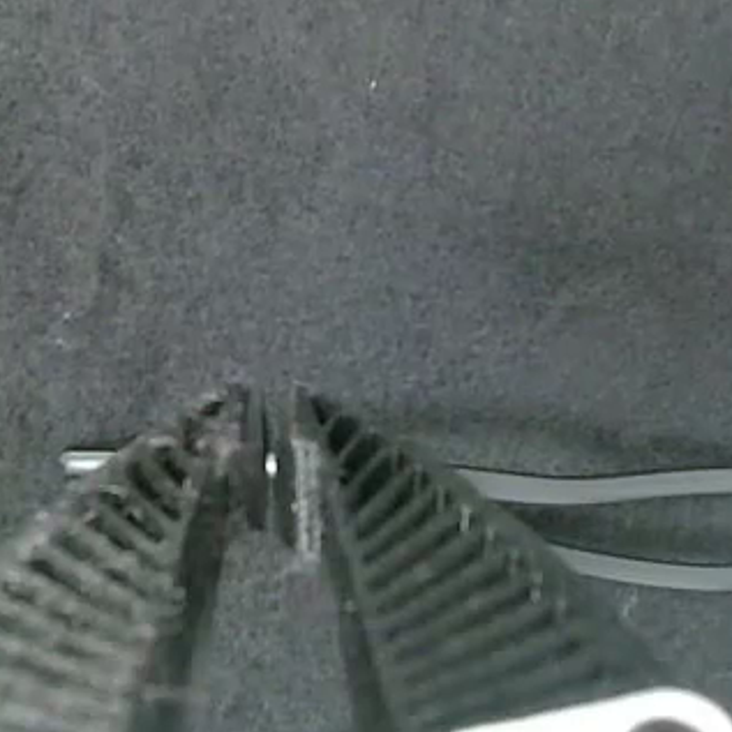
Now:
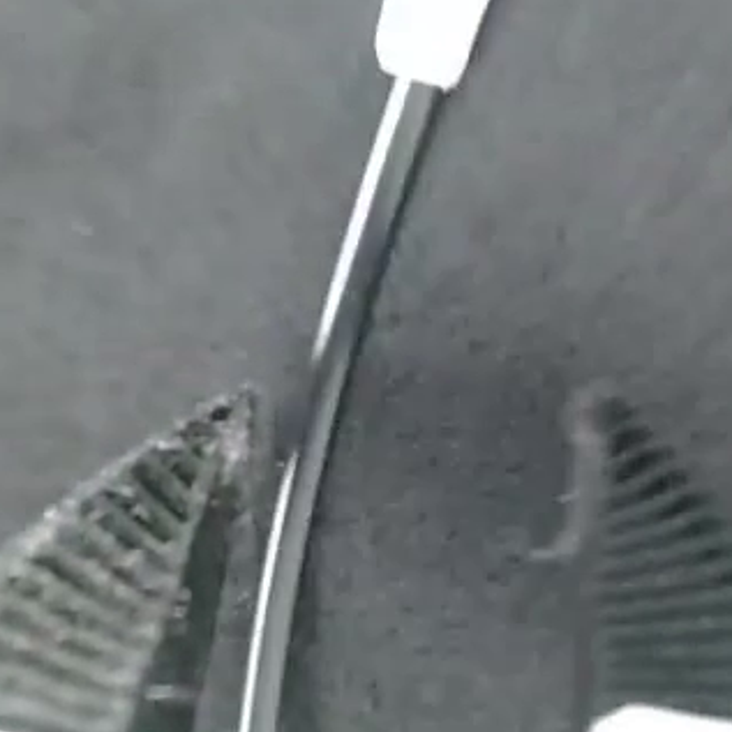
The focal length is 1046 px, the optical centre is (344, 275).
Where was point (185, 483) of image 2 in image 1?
on the gripper
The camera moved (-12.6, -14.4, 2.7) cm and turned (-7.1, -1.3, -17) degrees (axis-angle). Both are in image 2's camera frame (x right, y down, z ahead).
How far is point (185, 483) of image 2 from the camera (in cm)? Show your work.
In image 1: it moves with the camera, so can't triangulate
Depth ≈ 10.7 cm
